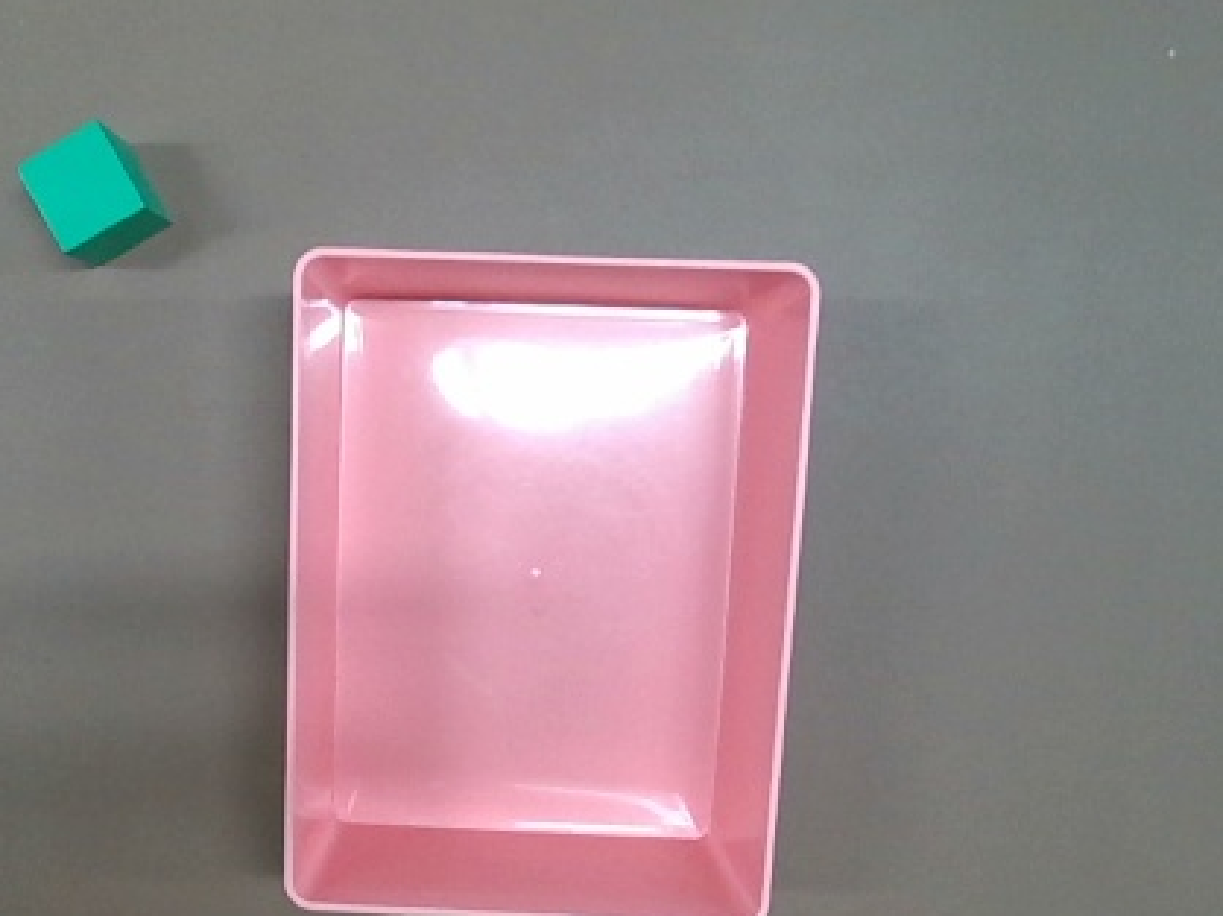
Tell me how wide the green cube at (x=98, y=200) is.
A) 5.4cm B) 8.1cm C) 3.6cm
A
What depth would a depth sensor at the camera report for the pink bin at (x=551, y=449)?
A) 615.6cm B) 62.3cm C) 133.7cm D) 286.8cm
B
